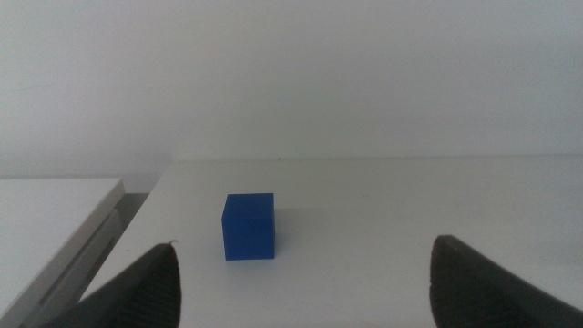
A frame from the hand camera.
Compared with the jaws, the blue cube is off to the left.
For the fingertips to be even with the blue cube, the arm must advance 267 millimeters.
